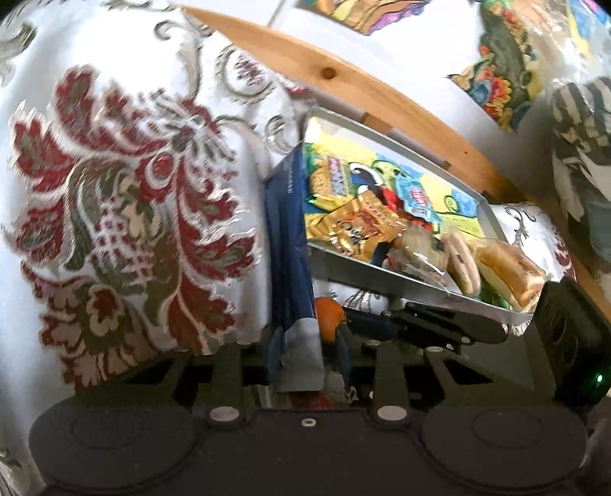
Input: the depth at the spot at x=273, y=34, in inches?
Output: About 10.7 in
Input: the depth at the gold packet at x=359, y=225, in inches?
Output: About 10.5 in
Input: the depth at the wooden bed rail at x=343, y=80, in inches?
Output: About 13.0 in
